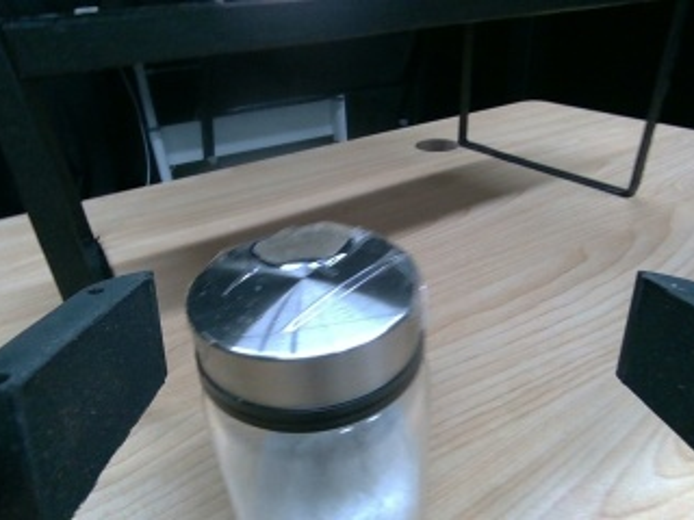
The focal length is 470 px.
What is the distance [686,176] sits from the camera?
0.366 m

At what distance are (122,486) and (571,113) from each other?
57.2cm

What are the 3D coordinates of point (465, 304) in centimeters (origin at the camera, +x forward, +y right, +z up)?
(23.5, 5.9, -2.2)

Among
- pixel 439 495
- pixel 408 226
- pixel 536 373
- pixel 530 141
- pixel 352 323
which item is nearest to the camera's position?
pixel 352 323

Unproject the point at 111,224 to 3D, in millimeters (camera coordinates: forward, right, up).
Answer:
(349, -176, 27)

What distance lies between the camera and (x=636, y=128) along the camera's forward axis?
0.482 metres

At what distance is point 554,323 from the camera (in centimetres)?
21.8

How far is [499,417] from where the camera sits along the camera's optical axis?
6.82 inches

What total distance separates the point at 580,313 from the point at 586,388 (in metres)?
0.051

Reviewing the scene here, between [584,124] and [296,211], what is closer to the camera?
[296,211]

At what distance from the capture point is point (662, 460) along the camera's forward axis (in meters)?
0.154

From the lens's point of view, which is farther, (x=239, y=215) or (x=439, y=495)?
(x=239, y=215)

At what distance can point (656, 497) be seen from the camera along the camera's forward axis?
0.471 ft

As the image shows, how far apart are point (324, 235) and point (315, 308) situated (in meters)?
0.025

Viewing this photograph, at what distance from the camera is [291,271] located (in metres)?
0.092

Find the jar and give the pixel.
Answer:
(306, 358)

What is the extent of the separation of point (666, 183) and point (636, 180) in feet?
0.147

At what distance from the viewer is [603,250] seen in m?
0.274
